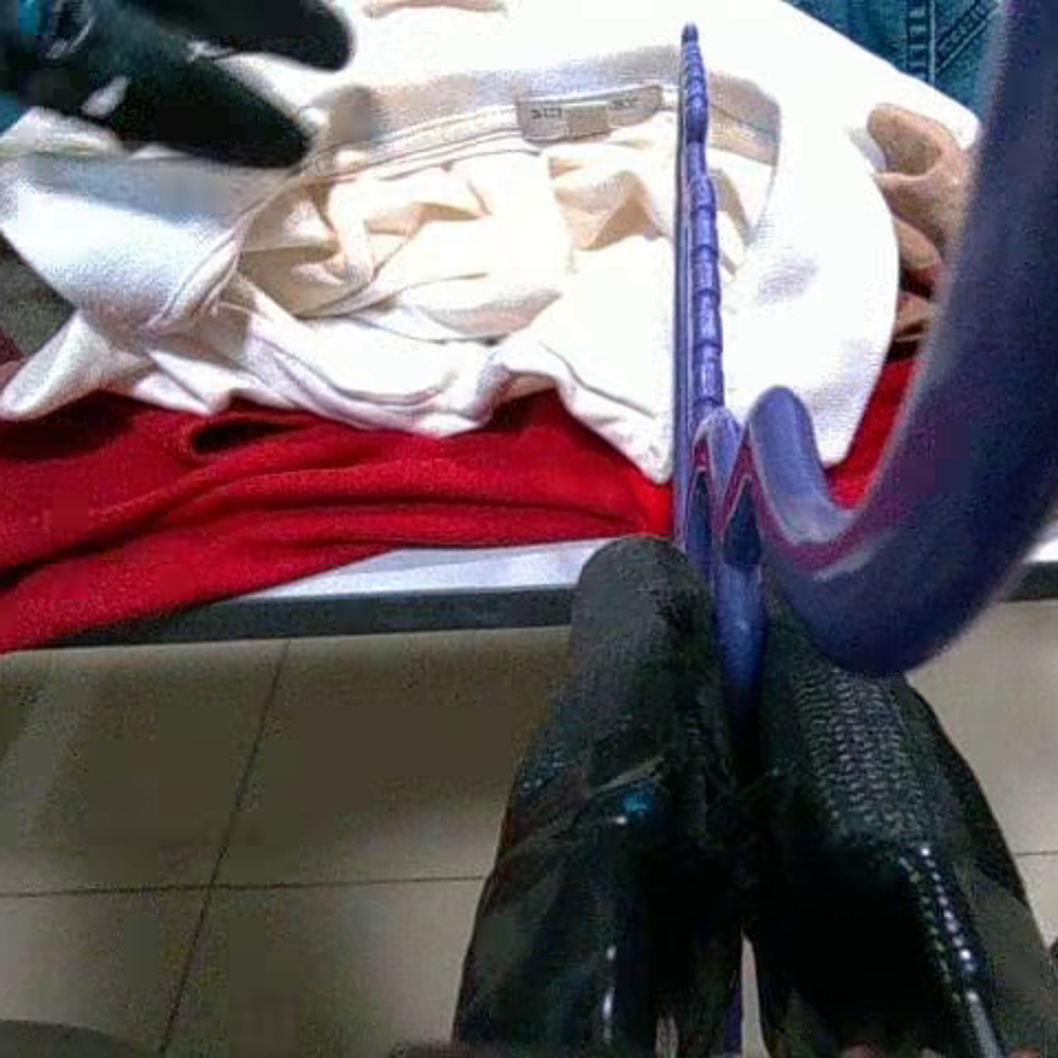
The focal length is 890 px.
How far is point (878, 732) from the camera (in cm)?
6.0
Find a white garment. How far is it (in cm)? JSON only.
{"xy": [463, 258], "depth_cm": 26.1}
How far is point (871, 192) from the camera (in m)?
0.226
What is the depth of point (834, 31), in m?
0.334
